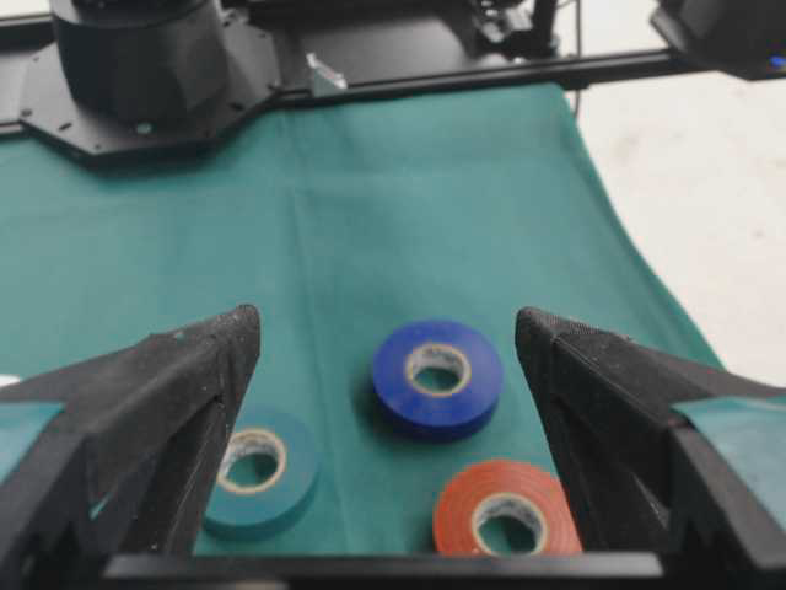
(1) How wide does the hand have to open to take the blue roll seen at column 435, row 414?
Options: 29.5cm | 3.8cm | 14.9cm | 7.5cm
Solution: 7.5cm
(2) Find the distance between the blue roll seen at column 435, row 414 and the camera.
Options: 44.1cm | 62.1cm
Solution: 44.1cm
